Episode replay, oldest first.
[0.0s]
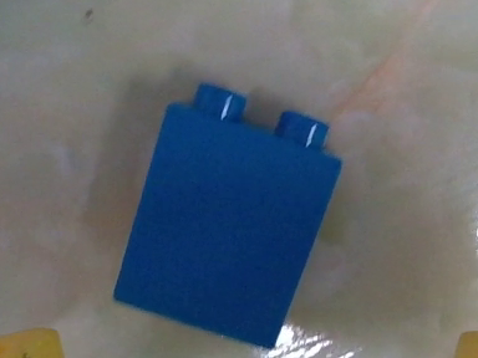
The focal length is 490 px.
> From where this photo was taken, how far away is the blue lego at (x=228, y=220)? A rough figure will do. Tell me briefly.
It's 0.09m away.
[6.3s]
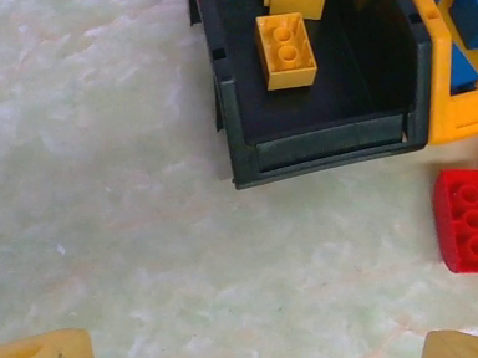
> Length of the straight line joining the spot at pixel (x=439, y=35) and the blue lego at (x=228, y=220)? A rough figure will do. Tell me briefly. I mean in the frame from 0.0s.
About 0.05m, straight-line.
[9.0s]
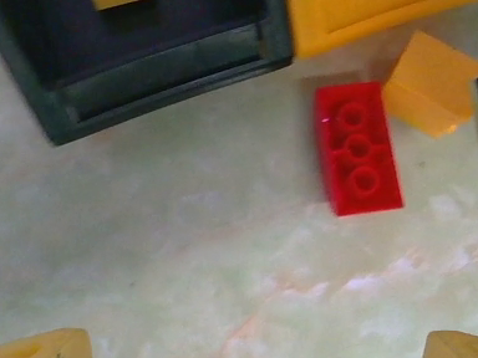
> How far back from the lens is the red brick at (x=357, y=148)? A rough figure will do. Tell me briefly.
0.23m from the camera.
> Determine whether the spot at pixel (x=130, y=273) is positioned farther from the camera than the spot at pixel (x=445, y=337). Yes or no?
Yes.
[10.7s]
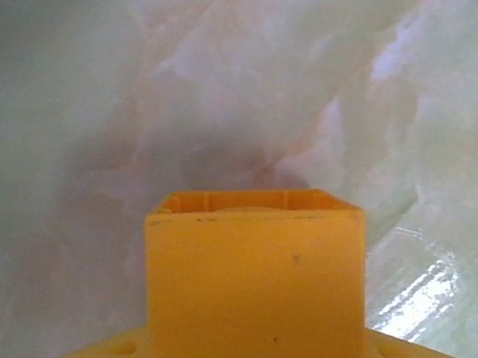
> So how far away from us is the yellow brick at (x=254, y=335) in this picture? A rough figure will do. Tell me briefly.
The camera is 0.06m from the yellow brick at (x=254, y=335).
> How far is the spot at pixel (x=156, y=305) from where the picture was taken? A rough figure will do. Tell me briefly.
0.06m.
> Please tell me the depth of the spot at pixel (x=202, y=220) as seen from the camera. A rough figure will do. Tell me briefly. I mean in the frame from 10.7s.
Looks like 0.06m.
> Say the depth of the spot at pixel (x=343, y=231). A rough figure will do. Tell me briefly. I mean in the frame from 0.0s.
0.10m.
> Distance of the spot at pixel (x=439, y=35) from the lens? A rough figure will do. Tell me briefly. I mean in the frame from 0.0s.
0.09m or so.
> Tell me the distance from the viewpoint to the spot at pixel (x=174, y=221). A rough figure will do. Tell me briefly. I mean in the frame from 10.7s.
Roughly 0.06m from the viewpoint.
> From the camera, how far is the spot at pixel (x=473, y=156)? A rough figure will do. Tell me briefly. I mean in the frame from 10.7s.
The spot at pixel (x=473, y=156) sits about 0.11m away.
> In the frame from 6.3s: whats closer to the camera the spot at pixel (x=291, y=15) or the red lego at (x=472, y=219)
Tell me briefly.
Pretty sure it's the red lego at (x=472, y=219).
